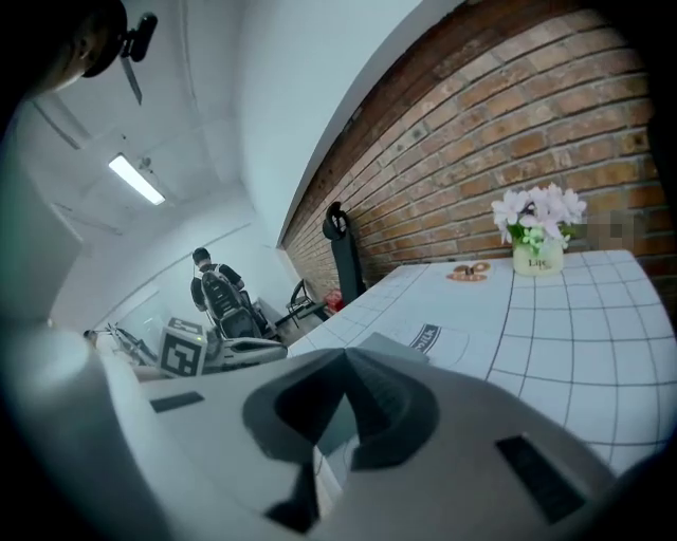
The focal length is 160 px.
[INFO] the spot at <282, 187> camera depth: 117.3 cm.
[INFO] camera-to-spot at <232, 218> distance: 270.6 cm.
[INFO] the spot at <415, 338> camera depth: 29.6 cm.
